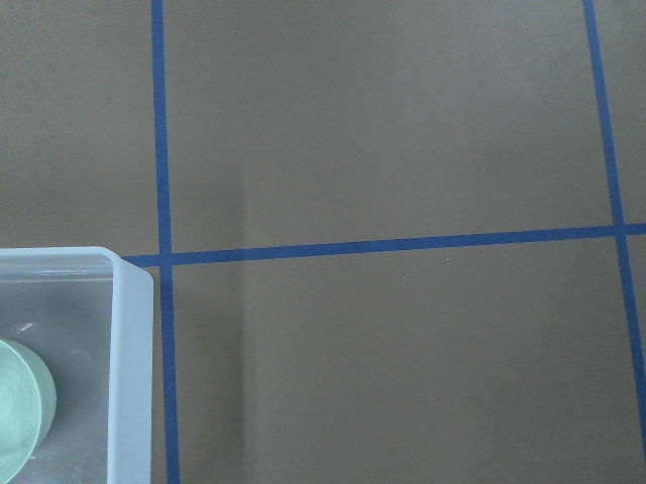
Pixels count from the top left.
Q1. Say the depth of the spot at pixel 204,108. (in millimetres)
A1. 407 millimetres

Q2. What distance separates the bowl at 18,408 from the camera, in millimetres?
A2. 371 millimetres

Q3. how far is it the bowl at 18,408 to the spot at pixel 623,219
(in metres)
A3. 0.537 metres

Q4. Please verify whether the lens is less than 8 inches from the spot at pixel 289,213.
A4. no

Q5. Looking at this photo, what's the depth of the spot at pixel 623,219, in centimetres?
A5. 42.1 centimetres

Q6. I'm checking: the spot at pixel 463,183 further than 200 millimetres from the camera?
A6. yes

